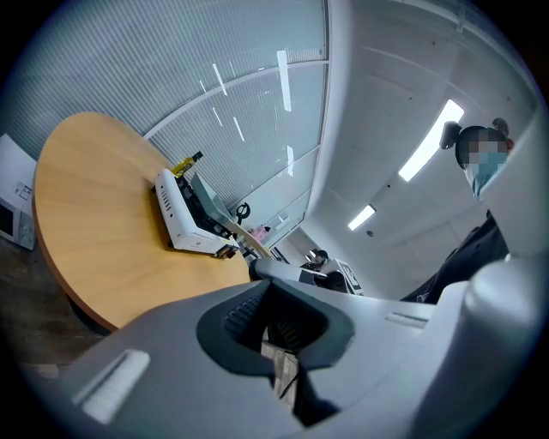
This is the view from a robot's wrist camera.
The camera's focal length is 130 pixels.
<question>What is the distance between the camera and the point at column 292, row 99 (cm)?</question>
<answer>It's 89.5 cm away.</answer>
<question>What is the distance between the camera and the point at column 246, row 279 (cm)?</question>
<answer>It's 57.7 cm away.</answer>
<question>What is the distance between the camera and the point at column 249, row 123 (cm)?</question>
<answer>It's 87.5 cm away.</answer>
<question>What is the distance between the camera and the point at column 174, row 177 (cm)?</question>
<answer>It's 33.9 cm away.</answer>
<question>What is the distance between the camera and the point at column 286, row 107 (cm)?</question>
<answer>It's 94.1 cm away.</answer>
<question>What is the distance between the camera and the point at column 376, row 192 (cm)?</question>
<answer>It's 246.2 cm away.</answer>
